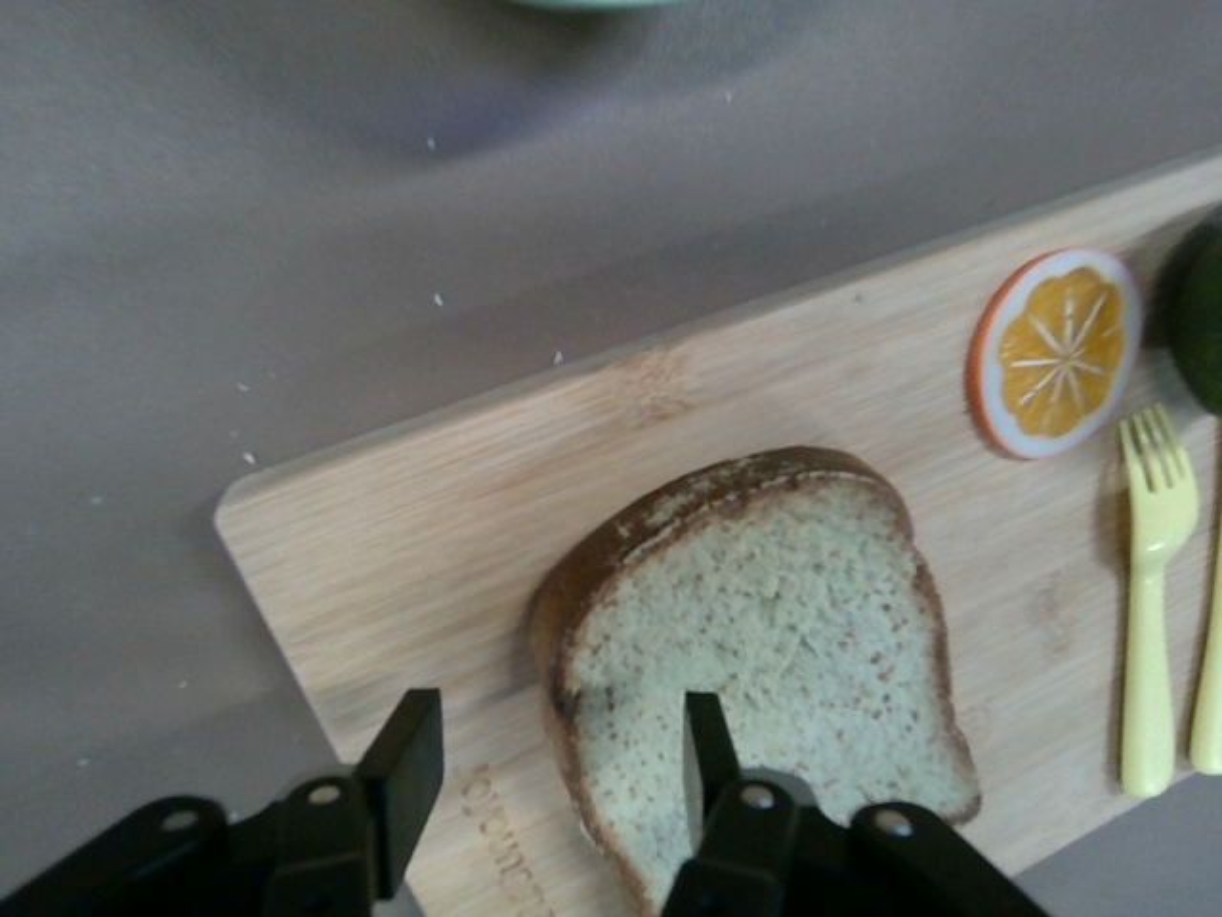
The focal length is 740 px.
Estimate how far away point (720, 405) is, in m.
0.18
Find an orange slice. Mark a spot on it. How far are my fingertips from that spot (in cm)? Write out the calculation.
Where the fingertips would meet: pixel (566, 730), depth ≈ 16.4 cm
Orange slice: pixel (1058, 335), depth ≈ 20.0 cm
Forward = object depth - fingertip depth = 20.0 - 16.4 = 3.6 cm
Right of the fingertips ≈ 13.2 cm
Down from the fingertips ≈ -9.4 cm
Distance = √(forward² + right² + down²) = √(3.6² + 13.2² + (-9.4)²) = 16.6 cm
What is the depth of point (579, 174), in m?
0.17
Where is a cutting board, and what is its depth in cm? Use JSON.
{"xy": [392, 553], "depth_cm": 16.6}
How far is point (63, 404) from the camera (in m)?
0.15
